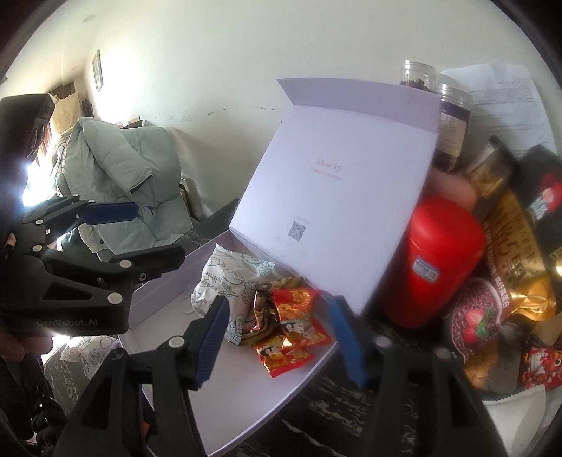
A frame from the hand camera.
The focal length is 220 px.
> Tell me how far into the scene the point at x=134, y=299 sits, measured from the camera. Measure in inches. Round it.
I'd say 10 inches.
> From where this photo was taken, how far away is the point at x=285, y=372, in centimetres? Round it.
The depth is 20 centimetres.
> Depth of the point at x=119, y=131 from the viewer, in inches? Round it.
24 inches from the camera.
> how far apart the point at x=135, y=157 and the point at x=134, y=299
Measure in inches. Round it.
Just about 25 inches.
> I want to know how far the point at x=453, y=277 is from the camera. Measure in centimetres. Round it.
Estimated at 16 centimetres.
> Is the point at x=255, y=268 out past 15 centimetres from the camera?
yep
